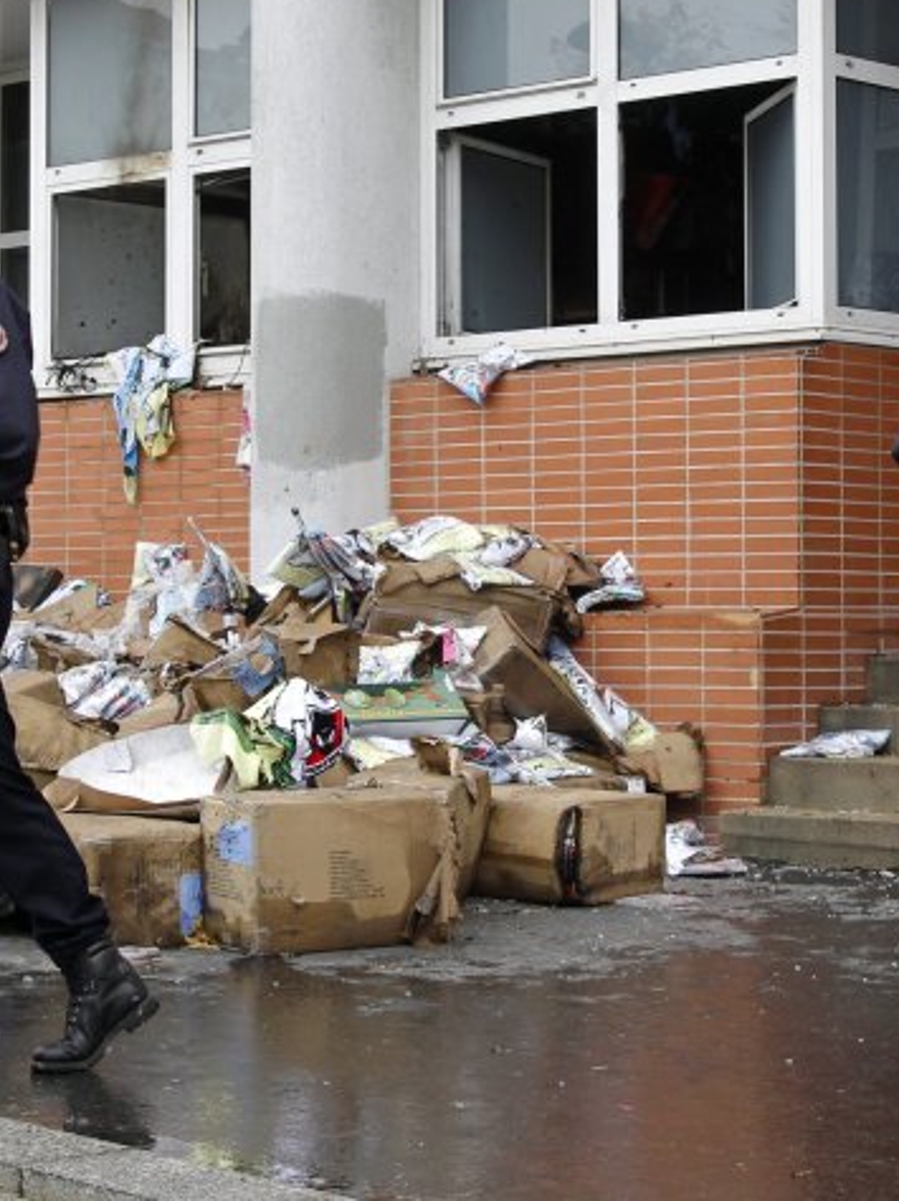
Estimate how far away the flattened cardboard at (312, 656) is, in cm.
941.4
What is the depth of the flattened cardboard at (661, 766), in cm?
988.3
